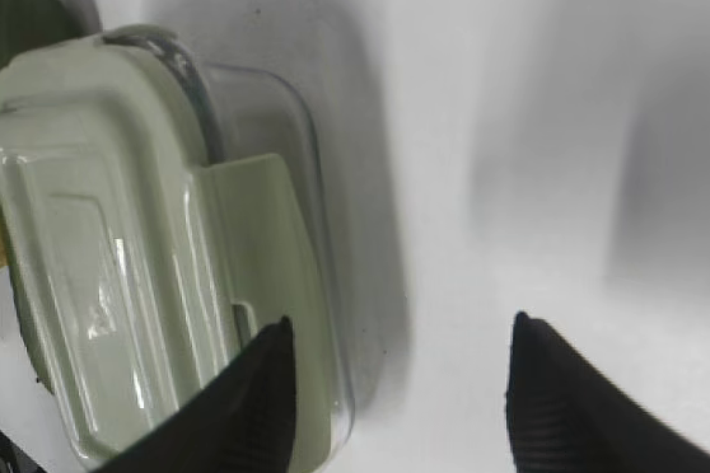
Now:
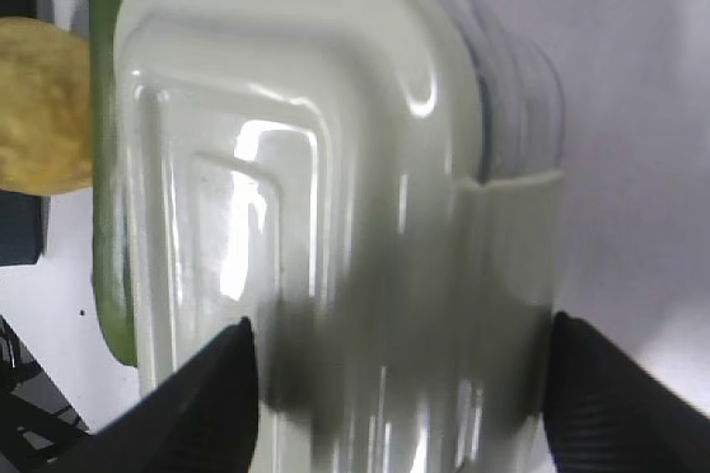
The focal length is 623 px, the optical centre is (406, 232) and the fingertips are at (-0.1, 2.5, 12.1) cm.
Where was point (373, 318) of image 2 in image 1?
[168, 279]
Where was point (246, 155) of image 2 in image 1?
[74, 187]
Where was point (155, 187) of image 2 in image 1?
[30, 228]
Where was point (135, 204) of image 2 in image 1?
[19, 245]
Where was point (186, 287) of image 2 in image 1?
[66, 300]
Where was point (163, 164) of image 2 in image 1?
[33, 209]
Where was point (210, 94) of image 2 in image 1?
[45, 151]
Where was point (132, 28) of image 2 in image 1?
out of view
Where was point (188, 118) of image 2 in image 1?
[39, 172]
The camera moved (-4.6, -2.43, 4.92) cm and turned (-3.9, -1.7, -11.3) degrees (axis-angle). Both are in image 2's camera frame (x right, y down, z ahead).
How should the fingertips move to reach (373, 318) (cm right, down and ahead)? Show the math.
Same point in image 1: (168, 279)
Lens distortion: small
With the camera's turn undone = (168, 279) rotated by (3.9, 1.7, 11.3) degrees = (189, 191)
Parallax in x = 189 - 373 = -184 px
Pixels from centre = 189 - 406 = -217 px
Depth = (focal length × move right - pixels from centre × move ahead) / parallax = (623 × (-4.6) - (-217) × 4.92) / (-184) = (-2865.8 - (-1067.64)) / (-184) = -1798.16 / (-184) = 9.8 cm
Right of the camera = (x - centre x) × depth / focal length = (373 - 406) × 9.8 / 623 = -0.5 cm
Down from the camera = (y - centre y) × depth / focal length = (318 - 232) × 9.8 / 623 = 1.4 cm
Offset = (right, down, depth) - fingertips = (-0.5, 1.4, 9.8) - (-0.1, 2.5, 12.1) = (-0.4, -1.1, -2.3) cm
Between the fingers? no
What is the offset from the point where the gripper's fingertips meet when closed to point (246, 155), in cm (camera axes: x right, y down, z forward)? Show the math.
Same point in image 1: (74, 187)
Lens distortion: small
With the camera's turn undone = (74, 187) rotated by (3.9, 1.7, 11.3) degrees = (113, 83)
Parallax in x = 113 - 246 = -133 px
Pixels from centre = 113 - 406 = -293 px
Depth = (focal length × move right - pixels from centre × move ahead) / parallax = (623 × (-4.6) - (-293) × 4.92) / (-133) = (-2865.8 - (-1441.56)) / (-133) = -1424.24 / (-133) = 10.7 cm
Right of the camera = (x - centre x) × depth / focal length = (246 - 406) × 10.7 / 623 = -2.7 cm
Down from the camera = (y - centre y) × depth / focal length = (155 - 232) × 10.7 / 623 = -1.3 cm
Offset = (right, down, depth) - fingertips = (-2.7, -1.3, 10.7) - (-0.1, 2.5, 12.1) = (-2.6, -3.8, -1.4) cm
Between the fingers? no
